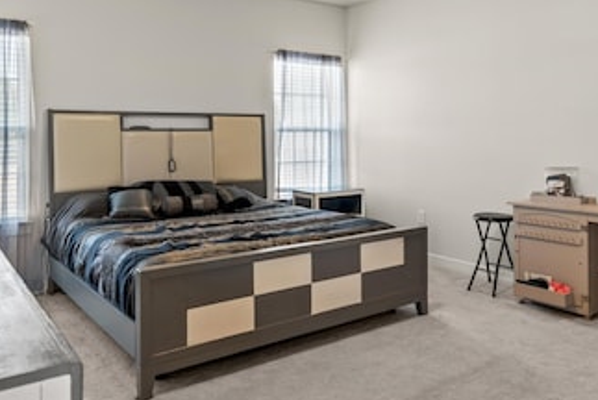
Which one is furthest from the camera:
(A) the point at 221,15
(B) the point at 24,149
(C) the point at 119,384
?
(A) the point at 221,15

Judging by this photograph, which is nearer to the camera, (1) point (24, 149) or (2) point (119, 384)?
(2) point (119, 384)

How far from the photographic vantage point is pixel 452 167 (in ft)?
17.8

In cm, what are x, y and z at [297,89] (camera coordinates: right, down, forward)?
(-2, -118, 615)

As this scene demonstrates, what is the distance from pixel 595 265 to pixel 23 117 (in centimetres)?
437

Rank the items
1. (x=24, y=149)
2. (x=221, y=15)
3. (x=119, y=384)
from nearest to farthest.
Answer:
(x=119, y=384)
(x=24, y=149)
(x=221, y=15)

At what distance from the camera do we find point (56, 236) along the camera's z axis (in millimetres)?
4546

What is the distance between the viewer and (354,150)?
660 centimetres

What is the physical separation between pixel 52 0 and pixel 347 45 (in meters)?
3.12

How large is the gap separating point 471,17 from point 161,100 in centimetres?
288

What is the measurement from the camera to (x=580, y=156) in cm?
438

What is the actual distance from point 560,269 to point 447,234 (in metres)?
1.48

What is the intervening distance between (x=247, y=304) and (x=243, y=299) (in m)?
0.04

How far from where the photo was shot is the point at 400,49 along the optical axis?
582cm

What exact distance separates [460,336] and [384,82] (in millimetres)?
3113

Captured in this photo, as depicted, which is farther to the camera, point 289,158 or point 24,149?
point 289,158

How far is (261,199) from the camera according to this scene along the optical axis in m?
5.55

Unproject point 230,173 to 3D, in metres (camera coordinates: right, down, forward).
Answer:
(-0.65, -0.27, 5.63)

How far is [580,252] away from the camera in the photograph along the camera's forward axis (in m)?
4.02

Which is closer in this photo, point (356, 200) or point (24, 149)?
point (24, 149)

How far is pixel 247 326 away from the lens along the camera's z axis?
3378 mm

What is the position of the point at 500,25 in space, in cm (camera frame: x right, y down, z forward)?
(173, -150, 482)

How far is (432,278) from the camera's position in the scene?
518 centimetres
